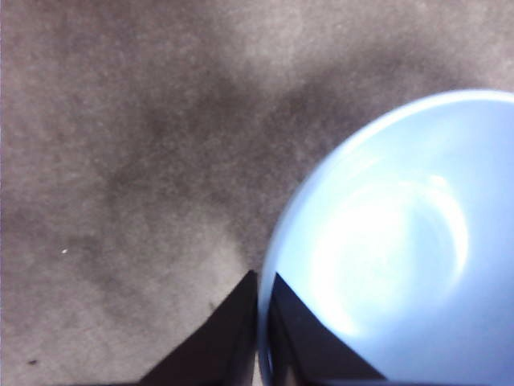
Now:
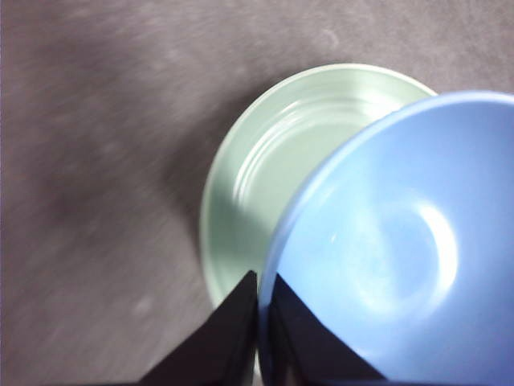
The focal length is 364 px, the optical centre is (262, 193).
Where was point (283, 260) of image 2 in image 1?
moved
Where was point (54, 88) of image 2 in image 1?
out of view
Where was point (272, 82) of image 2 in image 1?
out of view
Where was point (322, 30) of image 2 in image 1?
out of view
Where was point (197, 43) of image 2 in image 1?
out of view
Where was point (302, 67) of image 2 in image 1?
out of view
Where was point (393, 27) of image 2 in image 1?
out of view
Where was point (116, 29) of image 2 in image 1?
out of view
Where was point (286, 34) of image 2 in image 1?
out of view
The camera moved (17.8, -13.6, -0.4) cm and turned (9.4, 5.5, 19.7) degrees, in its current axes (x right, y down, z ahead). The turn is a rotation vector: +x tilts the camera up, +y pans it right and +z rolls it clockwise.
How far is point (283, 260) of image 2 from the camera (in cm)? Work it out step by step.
In image 1: it moved, so can't triangulate
Estimated depth ≈ 14.2 cm
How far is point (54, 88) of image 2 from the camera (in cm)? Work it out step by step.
In image 1: out of view, so can't triangulate
Estimated depth ≈ 20.9 cm
